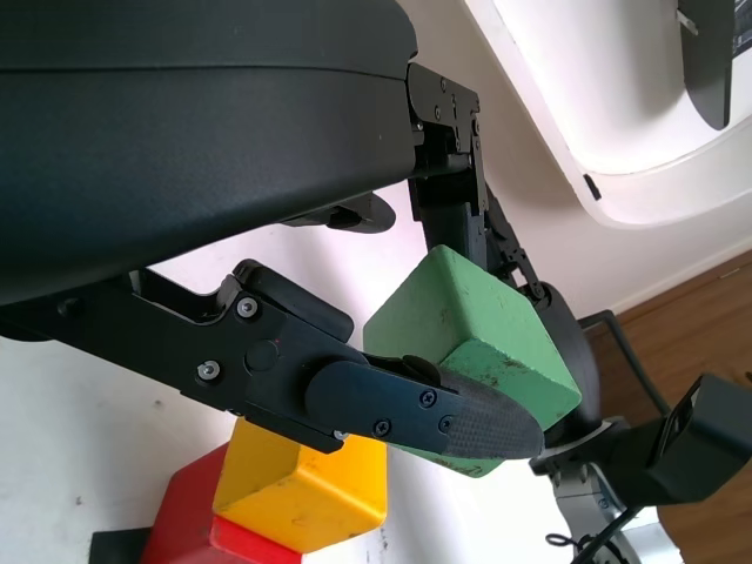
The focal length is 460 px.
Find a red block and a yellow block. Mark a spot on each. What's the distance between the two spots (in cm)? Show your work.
Red block: pixel (189, 535), depth ≈ 15.8 cm
Yellow block: pixel (309, 499), depth ≈ 14.6 cm
Gap across the image ≈ 4.7 cm
Depth gap = 15.8 − 14.6 = 1.2 cm
Total distance = √(gap across the image² + depth gap²) = √(4.7² + 1.2²) = 4.9 cm
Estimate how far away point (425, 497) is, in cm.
32.7
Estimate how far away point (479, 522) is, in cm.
36.2
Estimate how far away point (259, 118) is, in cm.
6.0
